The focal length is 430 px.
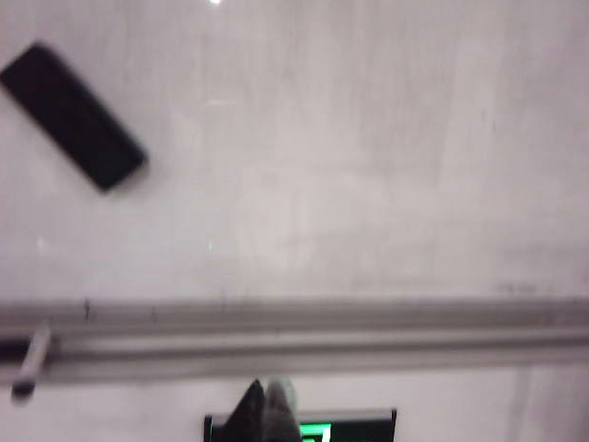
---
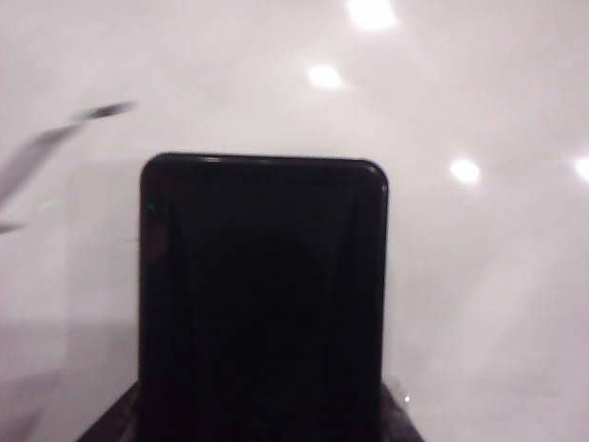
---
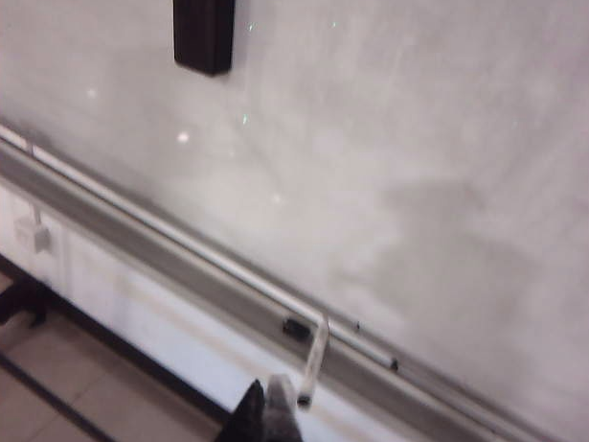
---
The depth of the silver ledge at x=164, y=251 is 59.4 cm.
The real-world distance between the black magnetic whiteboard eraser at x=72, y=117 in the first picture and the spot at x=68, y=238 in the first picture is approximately 12.0 cm.
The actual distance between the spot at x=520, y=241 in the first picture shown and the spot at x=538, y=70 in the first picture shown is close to 17.8 cm.
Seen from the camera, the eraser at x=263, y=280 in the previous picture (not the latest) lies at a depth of 9.2 cm.
